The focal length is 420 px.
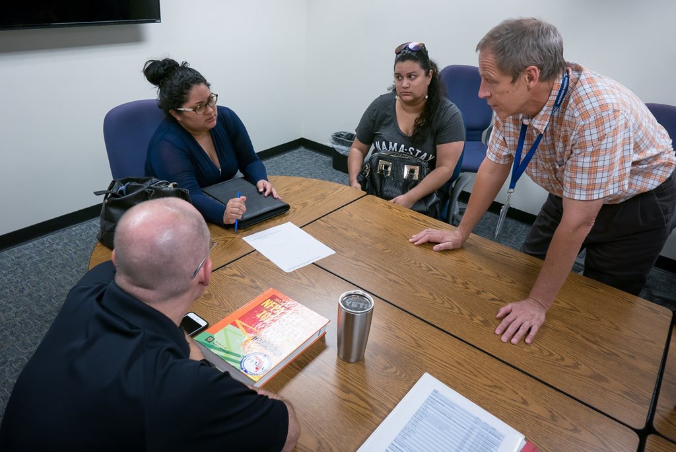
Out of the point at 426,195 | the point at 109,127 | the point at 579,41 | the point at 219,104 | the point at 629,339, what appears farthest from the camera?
the point at 219,104

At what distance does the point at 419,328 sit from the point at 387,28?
292 cm

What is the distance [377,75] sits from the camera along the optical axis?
3592 mm

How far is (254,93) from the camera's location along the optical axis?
3.77m

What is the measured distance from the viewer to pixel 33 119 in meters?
2.49

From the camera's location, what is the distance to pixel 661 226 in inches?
57.1

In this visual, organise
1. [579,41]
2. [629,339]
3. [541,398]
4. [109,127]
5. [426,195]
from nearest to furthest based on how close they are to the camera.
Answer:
[541,398]
[629,339]
[109,127]
[426,195]
[579,41]

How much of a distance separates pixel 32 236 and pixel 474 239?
2.73 m

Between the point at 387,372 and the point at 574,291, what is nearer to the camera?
the point at 387,372

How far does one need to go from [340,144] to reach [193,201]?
241cm

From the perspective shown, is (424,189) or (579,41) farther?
(579,41)

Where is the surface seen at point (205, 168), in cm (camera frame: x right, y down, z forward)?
(-60, -26, 189)

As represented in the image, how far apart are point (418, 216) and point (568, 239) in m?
0.63

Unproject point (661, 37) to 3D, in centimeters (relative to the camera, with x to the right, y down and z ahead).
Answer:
(185, -108, 240)

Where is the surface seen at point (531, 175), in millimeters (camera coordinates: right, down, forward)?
(693, -181, 1502)

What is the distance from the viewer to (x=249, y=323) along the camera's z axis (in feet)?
3.64

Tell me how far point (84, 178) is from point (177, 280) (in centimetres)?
248

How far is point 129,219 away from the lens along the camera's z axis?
0.83 meters

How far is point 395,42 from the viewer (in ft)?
11.1

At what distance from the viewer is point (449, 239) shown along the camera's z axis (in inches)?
59.6

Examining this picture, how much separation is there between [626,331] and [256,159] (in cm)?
170

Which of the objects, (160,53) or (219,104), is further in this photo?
(219,104)

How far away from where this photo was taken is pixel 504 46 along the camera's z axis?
1.15 metres
